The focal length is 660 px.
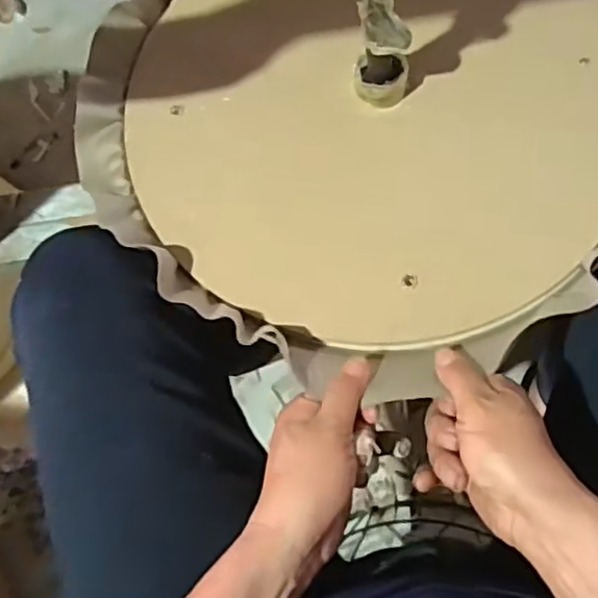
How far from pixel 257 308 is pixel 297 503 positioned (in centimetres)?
16.2

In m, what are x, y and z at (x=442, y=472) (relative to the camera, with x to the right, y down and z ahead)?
(0.099, 0.114, 0.456)

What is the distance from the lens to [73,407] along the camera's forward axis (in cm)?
53.0

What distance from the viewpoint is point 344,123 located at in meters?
0.582

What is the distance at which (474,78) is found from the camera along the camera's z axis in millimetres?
576

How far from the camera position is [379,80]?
1.835 ft

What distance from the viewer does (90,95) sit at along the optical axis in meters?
0.623

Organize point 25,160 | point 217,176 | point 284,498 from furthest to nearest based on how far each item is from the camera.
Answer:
point 25,160 > point 217,176 > point 284,498

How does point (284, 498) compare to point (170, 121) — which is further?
point (170, 121)

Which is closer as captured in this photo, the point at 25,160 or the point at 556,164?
the point at 556,164

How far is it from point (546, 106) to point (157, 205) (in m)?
0.355

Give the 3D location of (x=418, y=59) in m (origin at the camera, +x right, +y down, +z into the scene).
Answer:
(0.112, -0.226, 0.587)

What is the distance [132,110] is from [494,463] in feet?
1.436

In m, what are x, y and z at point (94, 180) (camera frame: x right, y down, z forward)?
(-0.176, -0.108, 0.604)

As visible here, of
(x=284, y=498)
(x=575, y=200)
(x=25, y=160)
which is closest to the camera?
(x=284, y=498)

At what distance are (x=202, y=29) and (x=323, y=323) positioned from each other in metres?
0.336

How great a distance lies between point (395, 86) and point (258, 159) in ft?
0.453

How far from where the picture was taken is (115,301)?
527mm

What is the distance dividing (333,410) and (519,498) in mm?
132

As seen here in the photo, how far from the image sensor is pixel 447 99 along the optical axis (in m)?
0.575

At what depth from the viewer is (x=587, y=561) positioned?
0.382 m

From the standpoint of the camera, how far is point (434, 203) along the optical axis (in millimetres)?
551
